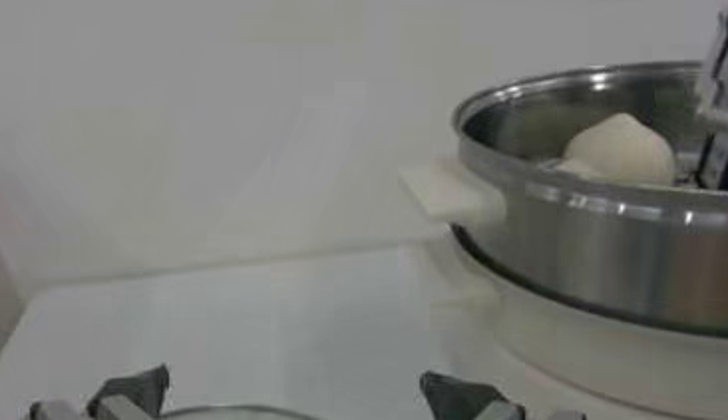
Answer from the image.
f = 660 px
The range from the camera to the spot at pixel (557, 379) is 16 inches.
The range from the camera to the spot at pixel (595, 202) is 13 inches.
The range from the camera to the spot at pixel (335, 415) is 20 inches.
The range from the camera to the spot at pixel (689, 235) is 13 inches.
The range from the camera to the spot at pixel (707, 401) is 14 inches.
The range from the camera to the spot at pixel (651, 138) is 20 inches.
